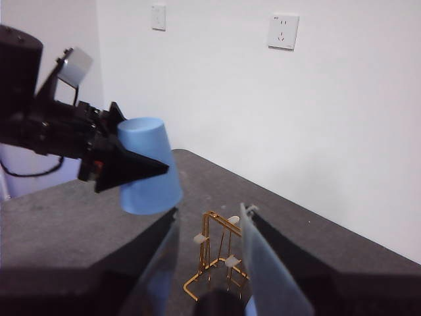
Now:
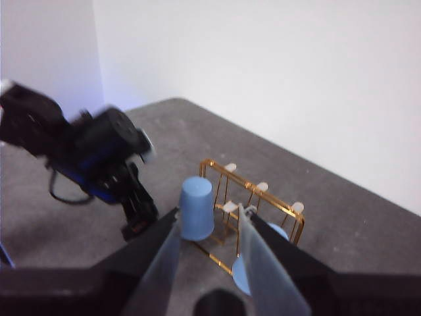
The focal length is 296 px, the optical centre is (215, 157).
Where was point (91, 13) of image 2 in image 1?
[98, 73]
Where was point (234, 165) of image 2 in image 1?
[235, 219]
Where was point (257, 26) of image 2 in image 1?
[253, 84]
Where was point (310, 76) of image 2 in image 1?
[305, 130]
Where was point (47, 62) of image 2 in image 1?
hidden
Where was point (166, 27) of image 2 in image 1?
[168, 86]
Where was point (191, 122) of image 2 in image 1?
[192, 173]
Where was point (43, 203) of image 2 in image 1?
[43, 261]
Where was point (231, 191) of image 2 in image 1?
[234, 244]
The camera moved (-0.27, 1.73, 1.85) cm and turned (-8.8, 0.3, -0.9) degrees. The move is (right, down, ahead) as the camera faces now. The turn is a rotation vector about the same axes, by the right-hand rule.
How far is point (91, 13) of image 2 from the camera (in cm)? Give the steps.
Match in image 1: (98, 73)
Lens distortion: small
With the camera's turn undone = (98, 73) rotated by (8.8, -0.3, 0.9) degrees = (91, 19)
Shift in y = 19 − 13 = 6 px, too small to triangulate
Depth ≈ 133.7 cm
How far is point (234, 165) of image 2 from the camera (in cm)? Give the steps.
Match in image 1: (235, 219)
Lens distortion: small
With the camera's turn undone = (235, 219) rotated by (8.8, -0.3, 0.9) degrees = (232, 173)
Shift in y = 173 − 165 = 8 px, too small to triangulate
Depth ≈ 63.8 cm
